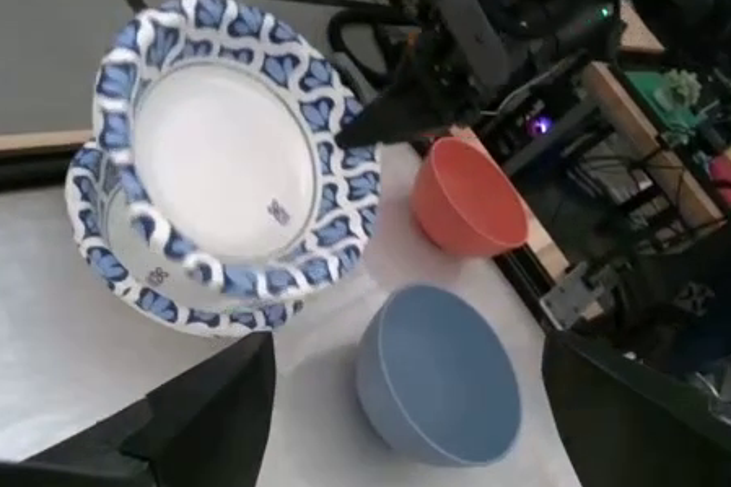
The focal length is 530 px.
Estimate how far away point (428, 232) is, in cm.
61.8
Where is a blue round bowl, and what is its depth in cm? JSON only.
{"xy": [438, 388], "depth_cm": 48.3}
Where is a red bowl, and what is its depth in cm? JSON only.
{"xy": [481, 235], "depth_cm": 57.7}
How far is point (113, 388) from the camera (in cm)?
33.0
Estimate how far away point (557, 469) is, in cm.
55.2
